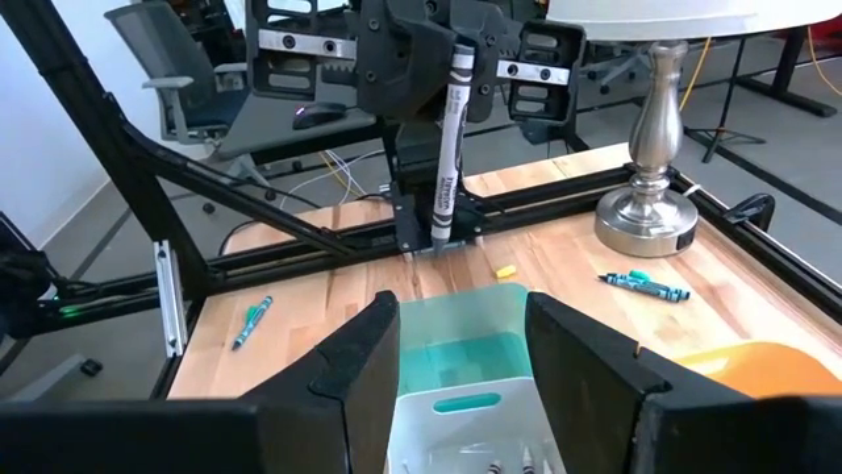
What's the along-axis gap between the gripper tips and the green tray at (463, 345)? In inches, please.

12.4

